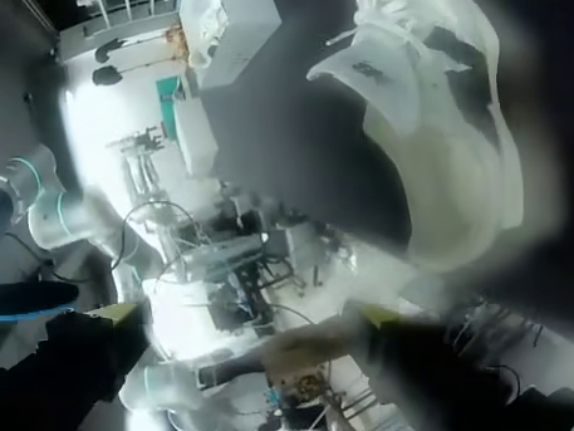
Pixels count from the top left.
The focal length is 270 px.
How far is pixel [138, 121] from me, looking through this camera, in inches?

147.4

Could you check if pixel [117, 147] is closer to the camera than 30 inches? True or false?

False.

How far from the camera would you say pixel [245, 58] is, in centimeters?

51.9

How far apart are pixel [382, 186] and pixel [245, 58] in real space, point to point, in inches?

16.5

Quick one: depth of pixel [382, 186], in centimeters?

34.5

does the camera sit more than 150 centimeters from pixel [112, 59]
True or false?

True.

